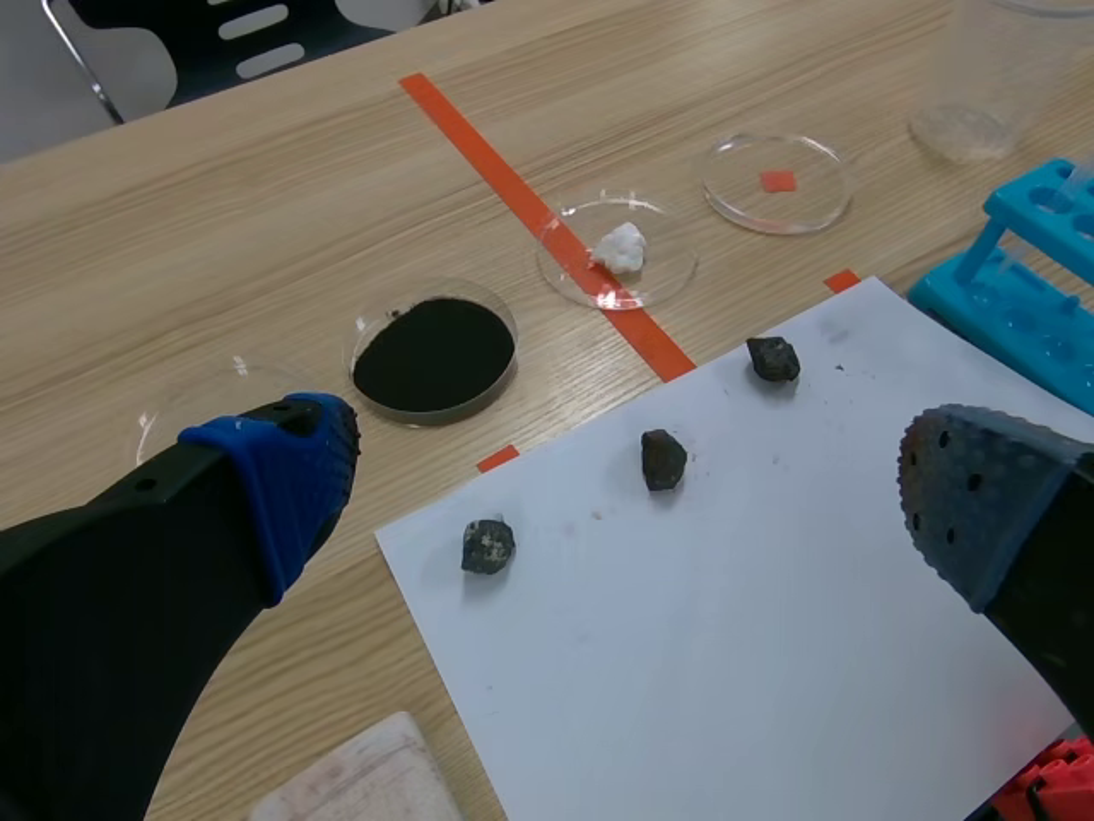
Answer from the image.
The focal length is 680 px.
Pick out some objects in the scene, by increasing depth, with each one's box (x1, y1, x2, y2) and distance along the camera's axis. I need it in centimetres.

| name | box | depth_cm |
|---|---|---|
| dark rock | [462, 520, 515, 575] | 27.0 |
| white paper sheet | [378, 281, 1094, 821] | 27.8 |
| dark rock | [641, 429, 687, 493] | 29.5 |
| dark rock | [747, 337, 800, 383] | 32.3 |
| clear petri dish | [125, 356, 315, 469] | 34.2 |
| blue test tube rack | [909, 159, 1094, 414] | 34.7 |
| black powder | [352, 298, 515, 412] | 34.7 |
| clear petri dish | [344, 279, 518, 428] | 34.8 |
| white crumpled piece | [591, 222, 646, 275] | 37.0 |
| clear petri dish | [537, 190, 699, 311] | 38.5 |
| clear plastic cup | [909, 0, 1094, 162] | 39.3 |
| clear petri dish | [701, 133, 853, 234] | 41.9 |
| red plastic object | [761, 169, 797, 193] | 42.1 |

